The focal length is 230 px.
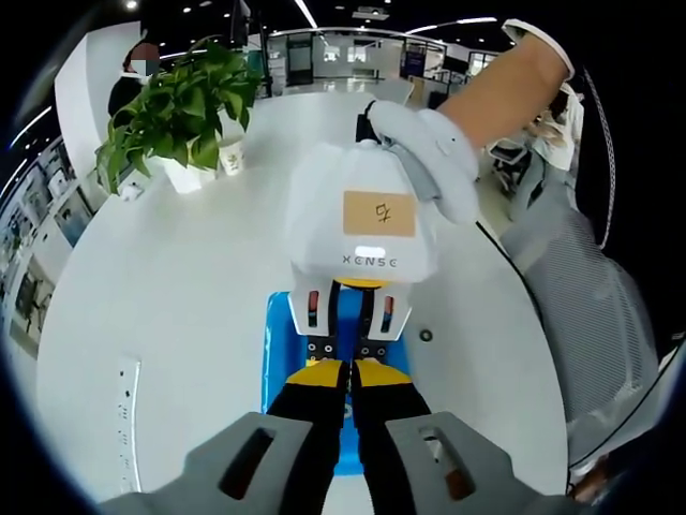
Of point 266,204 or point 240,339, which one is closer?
point 240,339

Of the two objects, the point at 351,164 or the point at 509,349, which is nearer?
the point at 351,164

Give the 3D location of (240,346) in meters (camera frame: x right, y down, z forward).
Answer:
(-0.120, 0.099, 0.222)

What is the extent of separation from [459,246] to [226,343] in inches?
13.99

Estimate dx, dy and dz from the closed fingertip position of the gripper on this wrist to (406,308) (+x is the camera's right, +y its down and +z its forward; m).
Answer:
(0.039, -0.023, 0.038)

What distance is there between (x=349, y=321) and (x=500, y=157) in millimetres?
2163

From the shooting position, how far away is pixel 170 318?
9.15 inches

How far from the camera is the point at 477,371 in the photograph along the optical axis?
20.4 centimetres

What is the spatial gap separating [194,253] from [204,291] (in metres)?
0.084

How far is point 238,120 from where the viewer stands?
385 millimetres

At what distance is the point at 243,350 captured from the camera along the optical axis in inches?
8.64

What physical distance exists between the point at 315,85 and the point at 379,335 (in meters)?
5.757

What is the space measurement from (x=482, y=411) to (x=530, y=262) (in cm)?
27.0

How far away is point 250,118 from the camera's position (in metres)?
0.830

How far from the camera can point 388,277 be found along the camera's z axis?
79 mm

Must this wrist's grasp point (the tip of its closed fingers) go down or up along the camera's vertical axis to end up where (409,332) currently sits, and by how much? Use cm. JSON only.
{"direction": "down", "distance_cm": 2.5}

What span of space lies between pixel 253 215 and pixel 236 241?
6.6cm

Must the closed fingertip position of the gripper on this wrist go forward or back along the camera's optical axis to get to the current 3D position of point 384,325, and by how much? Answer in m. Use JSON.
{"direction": "forward", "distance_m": 0.040}

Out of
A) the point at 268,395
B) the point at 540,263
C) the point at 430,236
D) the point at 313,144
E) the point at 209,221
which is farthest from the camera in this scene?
the point at 313,144

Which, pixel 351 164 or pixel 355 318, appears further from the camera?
pixel 355 318

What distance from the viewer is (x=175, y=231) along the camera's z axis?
342 millimetres

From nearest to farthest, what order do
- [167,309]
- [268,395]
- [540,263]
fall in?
[268,395] < [167,309] < [540,263]

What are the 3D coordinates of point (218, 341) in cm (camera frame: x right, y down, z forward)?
(-15.1, 9.7, 22.2)

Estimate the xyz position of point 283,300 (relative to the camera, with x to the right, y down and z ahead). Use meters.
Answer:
(-0.062, 0.041, 0.213)

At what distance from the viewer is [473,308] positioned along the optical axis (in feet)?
0.845

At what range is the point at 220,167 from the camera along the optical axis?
1.492ft

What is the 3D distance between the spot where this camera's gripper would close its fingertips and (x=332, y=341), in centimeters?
4.4
